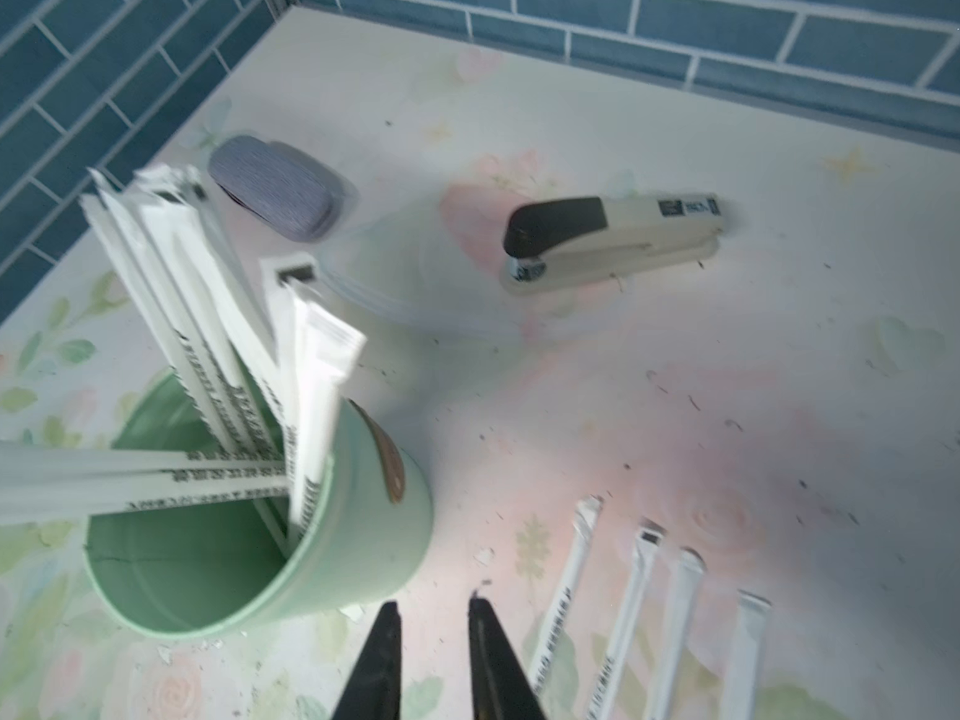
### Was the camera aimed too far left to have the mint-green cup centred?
No

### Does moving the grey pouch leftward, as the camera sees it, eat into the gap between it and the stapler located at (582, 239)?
No

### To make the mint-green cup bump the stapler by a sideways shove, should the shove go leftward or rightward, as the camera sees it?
Rightward

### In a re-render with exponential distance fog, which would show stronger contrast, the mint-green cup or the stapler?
The mint-green cup

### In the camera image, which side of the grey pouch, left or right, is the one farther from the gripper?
Left

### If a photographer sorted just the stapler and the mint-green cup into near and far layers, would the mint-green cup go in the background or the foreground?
The foreground

